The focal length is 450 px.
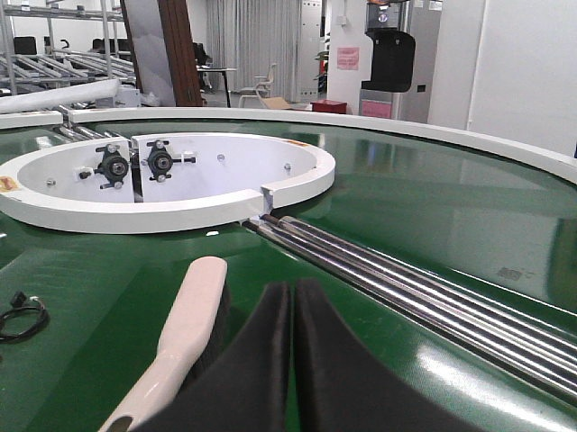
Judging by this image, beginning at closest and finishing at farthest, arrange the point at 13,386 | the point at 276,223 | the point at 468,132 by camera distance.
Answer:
the point at 13,386 → the point at 276,223 → the point at 468,132

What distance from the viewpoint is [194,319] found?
0.343m

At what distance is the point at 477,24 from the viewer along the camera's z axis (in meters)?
3.309

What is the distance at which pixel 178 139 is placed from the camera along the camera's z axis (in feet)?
3.785

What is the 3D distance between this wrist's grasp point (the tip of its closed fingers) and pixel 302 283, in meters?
0.009

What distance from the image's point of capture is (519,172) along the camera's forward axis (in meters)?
1.014

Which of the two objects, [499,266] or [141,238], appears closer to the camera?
[499,266]

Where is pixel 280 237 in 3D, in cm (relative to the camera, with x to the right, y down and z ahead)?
(-1.3, 5.3, 63.9)

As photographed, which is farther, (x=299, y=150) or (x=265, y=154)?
(x=265, y=154)

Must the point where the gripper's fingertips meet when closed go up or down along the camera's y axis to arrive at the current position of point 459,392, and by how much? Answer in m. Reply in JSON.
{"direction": "down", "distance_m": 0.124}

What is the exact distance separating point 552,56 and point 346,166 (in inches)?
105.17

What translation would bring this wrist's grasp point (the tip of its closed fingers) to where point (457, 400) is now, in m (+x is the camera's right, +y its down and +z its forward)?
(0.130, 0.126, 0.230)

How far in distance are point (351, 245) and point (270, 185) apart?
187 millimetres

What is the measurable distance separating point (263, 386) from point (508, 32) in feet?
12.022

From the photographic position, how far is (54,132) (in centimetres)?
134.7

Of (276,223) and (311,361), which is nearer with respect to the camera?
(311,361)

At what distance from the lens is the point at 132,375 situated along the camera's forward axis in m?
0.367

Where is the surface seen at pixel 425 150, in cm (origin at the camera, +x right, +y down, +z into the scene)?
(37.3, -13.6, 123.1)

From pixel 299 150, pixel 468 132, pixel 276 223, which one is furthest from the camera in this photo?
pixel 468 132

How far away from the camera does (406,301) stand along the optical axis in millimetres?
482

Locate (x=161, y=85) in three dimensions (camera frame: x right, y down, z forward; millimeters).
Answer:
(-619, -558, 2173)

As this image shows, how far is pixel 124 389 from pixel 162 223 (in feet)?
0.985

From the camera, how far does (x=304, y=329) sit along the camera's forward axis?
93 mm

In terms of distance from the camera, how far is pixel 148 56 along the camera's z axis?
2191 mm

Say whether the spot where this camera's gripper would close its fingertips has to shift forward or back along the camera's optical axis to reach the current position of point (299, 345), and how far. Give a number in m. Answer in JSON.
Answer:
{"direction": "back", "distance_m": 0.021}

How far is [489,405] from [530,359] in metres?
0.078

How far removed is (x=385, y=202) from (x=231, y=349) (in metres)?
0.749
